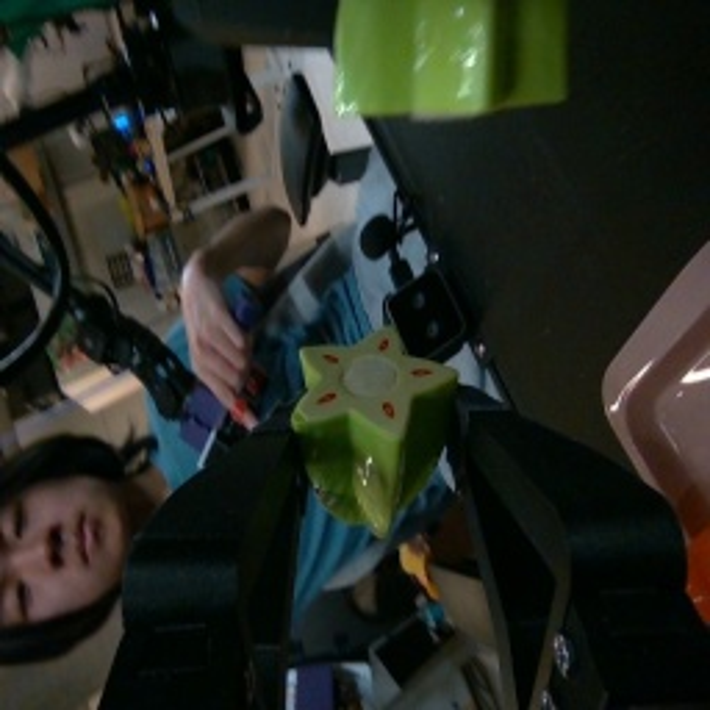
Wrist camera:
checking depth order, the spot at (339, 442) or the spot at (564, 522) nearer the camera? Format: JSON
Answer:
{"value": "spot at (564, 522)"}
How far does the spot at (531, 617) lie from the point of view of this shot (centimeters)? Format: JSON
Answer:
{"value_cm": 10.2}
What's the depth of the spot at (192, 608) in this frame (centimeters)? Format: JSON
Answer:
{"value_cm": 7.1}
